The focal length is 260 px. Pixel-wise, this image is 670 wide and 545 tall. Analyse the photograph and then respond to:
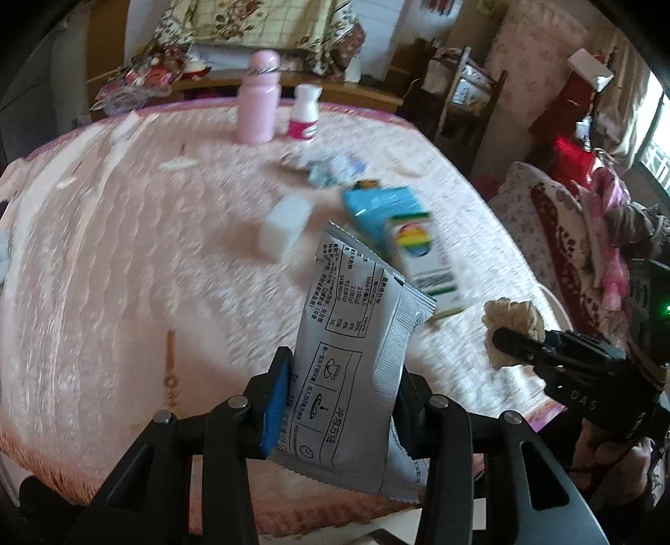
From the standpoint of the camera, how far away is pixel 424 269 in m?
0.221

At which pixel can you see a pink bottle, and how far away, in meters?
[258, 105], 0.320 meters

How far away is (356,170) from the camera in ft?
1.154

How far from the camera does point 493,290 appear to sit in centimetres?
29.3

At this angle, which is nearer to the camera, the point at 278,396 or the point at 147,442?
the point at 147,442

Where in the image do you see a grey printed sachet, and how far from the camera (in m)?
(356, 336), 0.101 m

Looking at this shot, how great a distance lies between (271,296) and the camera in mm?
220

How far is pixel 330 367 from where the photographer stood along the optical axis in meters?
0.100

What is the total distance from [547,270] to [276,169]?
91.6 cm

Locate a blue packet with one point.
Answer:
(377, 206)

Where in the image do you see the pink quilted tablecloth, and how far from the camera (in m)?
[126, 273], 0.195 m

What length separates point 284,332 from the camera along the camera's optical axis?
203 millimetres

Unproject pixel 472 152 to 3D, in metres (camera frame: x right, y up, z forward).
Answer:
(0.879, 0.861, 1.295)

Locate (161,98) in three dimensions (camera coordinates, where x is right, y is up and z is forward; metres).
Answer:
(-0.868, 0.952, 0.800)

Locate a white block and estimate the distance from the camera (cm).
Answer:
[285,227], 21.3 cm

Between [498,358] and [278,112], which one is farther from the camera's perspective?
[278,112]

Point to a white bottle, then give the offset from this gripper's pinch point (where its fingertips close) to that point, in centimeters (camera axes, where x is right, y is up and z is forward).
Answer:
[304,113], offset (-5.1, 32.9, 23.0)

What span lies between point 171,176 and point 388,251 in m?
0.315

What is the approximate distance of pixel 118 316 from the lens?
16.9 centimetres

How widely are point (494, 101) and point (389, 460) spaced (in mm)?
1826

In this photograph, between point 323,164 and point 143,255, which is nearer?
point 143,255

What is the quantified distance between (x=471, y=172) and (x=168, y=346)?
180.9cm

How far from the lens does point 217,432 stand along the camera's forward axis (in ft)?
0.197
